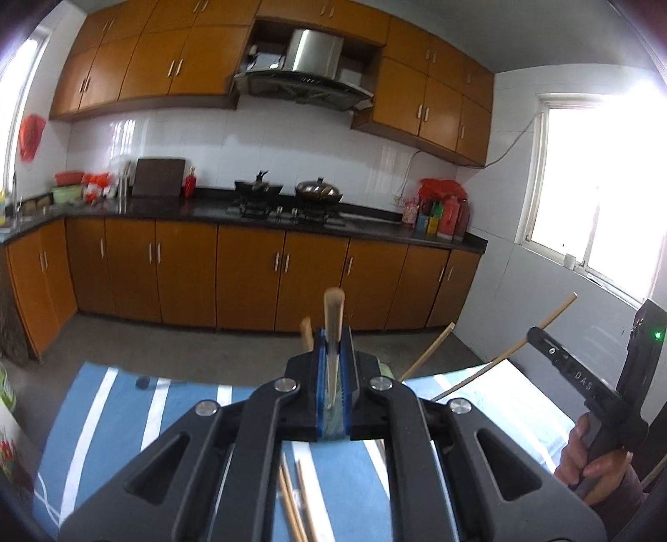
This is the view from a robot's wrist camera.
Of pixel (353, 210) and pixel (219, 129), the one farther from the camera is pixel (353, 210).
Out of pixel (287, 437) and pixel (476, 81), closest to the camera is pixel (287, 437).
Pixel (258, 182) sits 1.4 m from the camera.
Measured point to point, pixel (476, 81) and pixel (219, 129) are 2.1 m apart.
